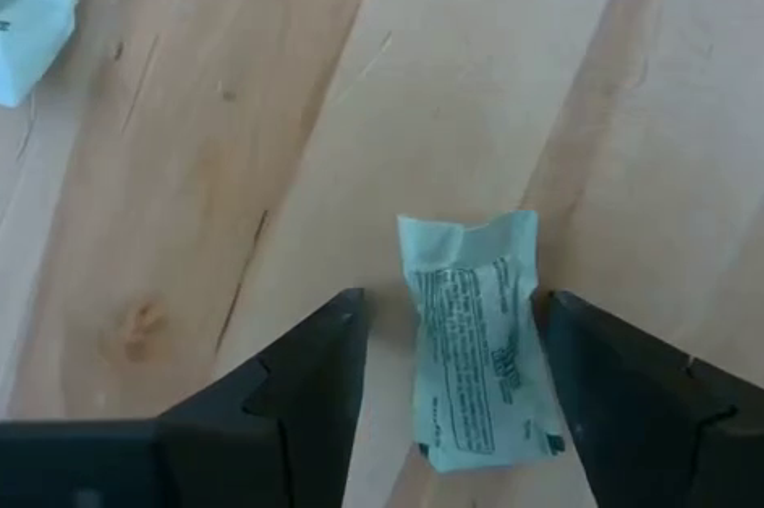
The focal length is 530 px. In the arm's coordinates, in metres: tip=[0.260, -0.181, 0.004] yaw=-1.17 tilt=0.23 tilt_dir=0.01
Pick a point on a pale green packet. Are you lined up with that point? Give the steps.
Pale green packet: pixel (486, 418)
Going straight down, the gripper lands at: (457, 312)
Offset right in the image ≈ 0.004 m
Offset up in the image ≈ -0.020 m
Image right, in the arm's axes = (cos(yaw), sin(yaw)) = (cos(-1.17), sin(-1.17)) = (0.390, -0.921)
Image up, in the arm's axes = (-sin(yaw), cos(yaw)) = (0.921, 0.390)
Move = offset right * image right + offset up * image up = 0.004 * (0.390, -0.921) + (-0.020) * (0.921, 0.390) = (-0.017, -0.011) m
New position = tip + move = (0.260, -0.181) + (-0.017, -0.011) = (0.243, -0.192) m
Length of the move = sqrt((-0.017)^2 + (-0.011)^2) = 0.02025 m
Lined up (within 0.02 m)? 0.02025 >= 0.02, so no
